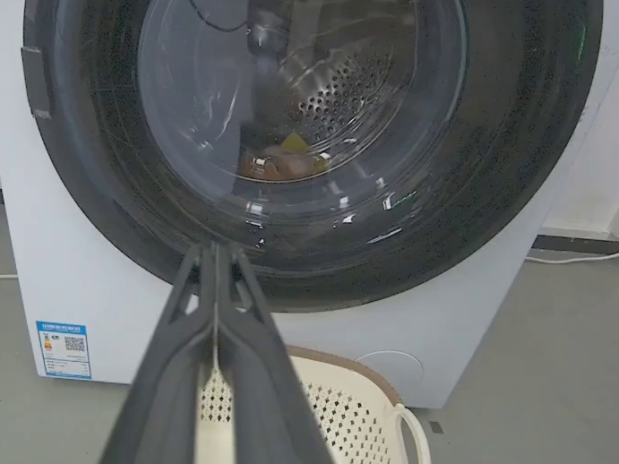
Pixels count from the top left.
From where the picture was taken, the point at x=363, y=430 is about 59.2 cm away.
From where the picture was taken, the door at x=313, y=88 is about 46.2 cm away.
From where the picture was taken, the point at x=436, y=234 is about 47.9 cm away.
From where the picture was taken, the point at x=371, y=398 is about 57.4 cm away.
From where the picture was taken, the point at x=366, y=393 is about 57.9 cm away.
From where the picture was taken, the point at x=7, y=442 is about 52.4 cm away.
